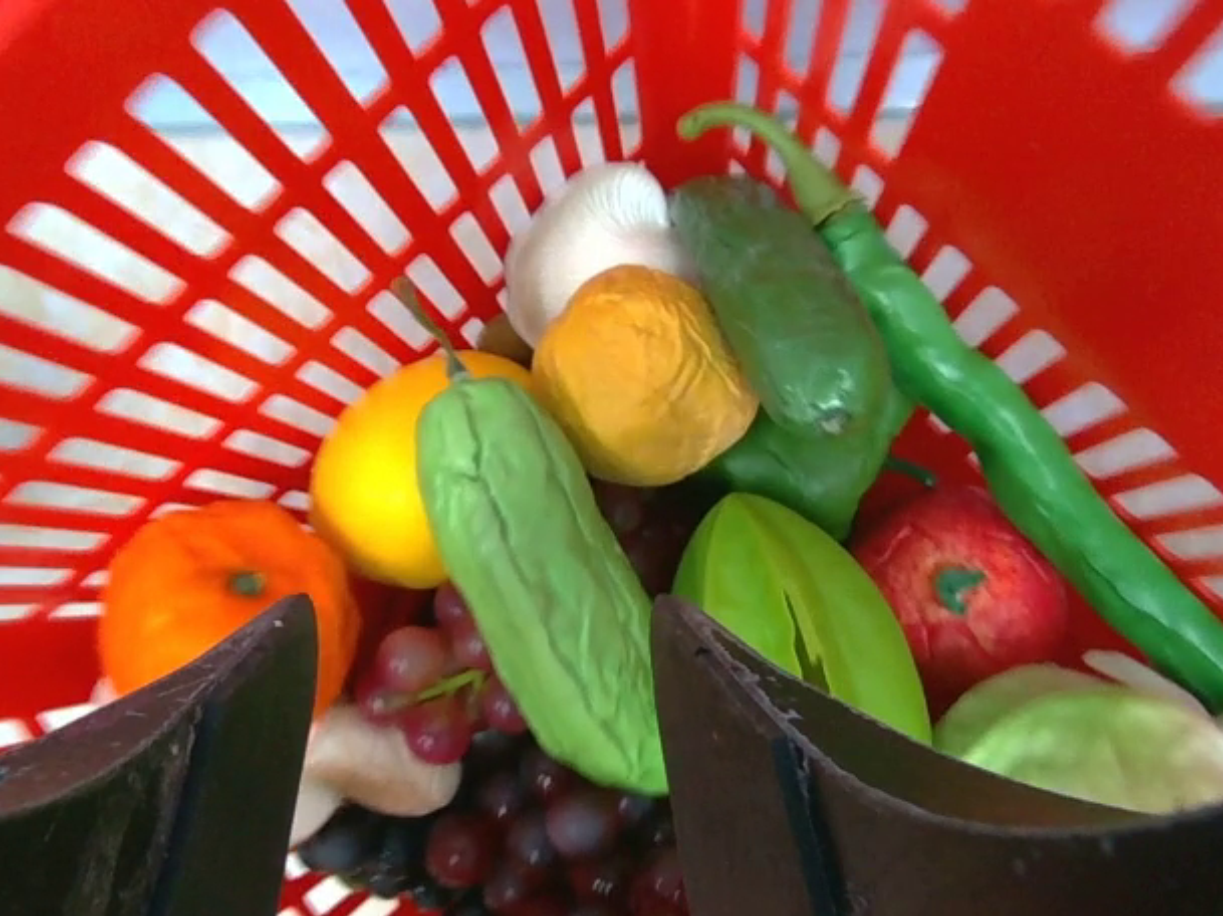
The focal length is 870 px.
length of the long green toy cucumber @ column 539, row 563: 4.7 in.
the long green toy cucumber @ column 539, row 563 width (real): 1.6 in.
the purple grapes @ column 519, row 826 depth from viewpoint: 10.0 in.
